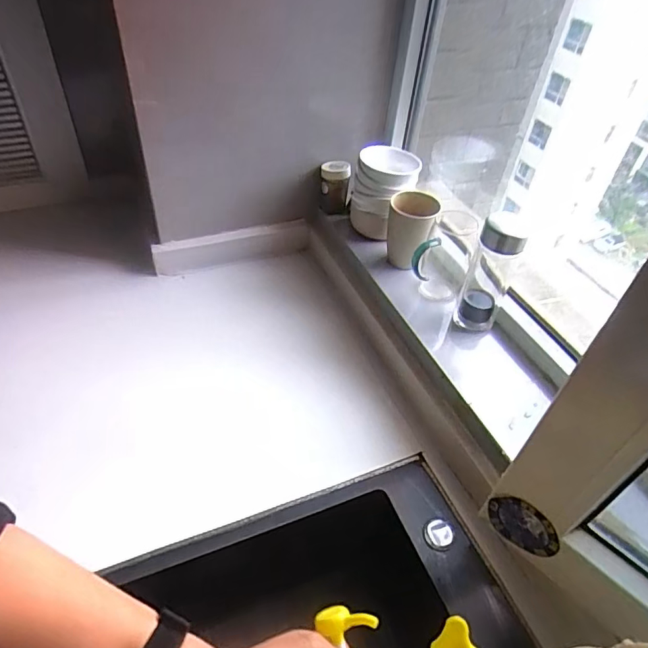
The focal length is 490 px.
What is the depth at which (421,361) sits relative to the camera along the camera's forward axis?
2.286ft

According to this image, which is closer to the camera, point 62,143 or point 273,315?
point 273,315

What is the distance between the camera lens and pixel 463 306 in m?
0.68

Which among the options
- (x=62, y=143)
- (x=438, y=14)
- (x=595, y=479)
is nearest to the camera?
(x=595, y=479)

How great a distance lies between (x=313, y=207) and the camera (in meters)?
0.89

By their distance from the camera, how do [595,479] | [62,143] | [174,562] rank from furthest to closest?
1. [62,143]
2. [174,562]
3. [595,479]

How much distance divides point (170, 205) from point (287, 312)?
0.33 metres

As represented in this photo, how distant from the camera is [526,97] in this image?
3.458 feet

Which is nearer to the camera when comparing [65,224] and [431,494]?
[431,494]

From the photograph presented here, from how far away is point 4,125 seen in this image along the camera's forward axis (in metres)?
0.90

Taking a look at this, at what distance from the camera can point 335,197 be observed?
863 millimetres

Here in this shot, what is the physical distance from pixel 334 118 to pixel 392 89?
119mm

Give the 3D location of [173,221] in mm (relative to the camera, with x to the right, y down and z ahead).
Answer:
(-299, -203, 964)

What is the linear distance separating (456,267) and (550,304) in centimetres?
17.9

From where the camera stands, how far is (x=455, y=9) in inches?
29.37

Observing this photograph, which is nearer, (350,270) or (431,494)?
(431,494)

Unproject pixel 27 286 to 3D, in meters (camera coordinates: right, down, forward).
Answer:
(-0.520, -0.065, 0.853)

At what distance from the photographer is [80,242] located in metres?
1.01

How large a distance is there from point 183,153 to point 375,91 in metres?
0.36

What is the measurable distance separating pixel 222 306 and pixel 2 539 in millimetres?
552

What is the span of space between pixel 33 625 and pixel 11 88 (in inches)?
36.21

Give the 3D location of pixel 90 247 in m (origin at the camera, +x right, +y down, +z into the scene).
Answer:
(-0.487, -0.160, 1.013)

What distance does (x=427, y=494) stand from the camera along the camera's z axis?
60.7 centimetres
